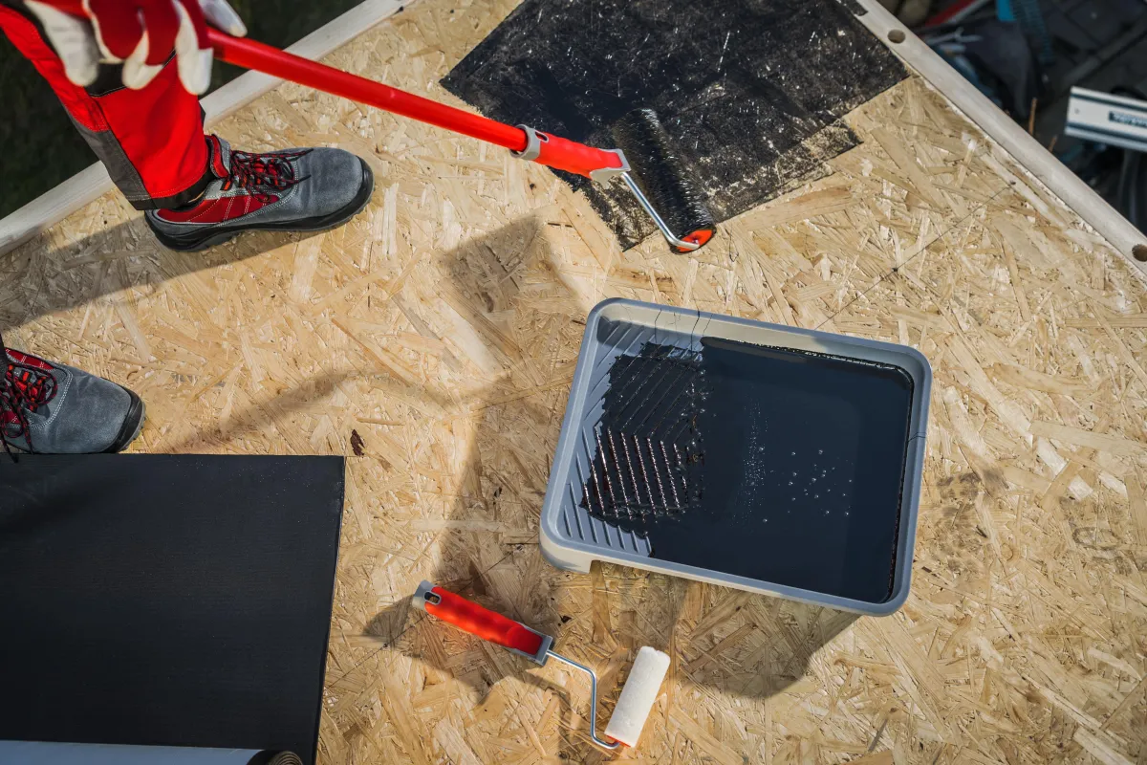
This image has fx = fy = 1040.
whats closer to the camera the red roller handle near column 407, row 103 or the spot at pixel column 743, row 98 The red roller handle near column 407, row 103 sits closer.
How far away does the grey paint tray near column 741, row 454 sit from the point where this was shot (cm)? Roughly 113.3 cm from the viewpoint.
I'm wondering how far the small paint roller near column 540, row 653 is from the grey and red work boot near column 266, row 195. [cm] Around 66.1 cm, point to point.
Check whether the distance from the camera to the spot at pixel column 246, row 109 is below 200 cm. yep
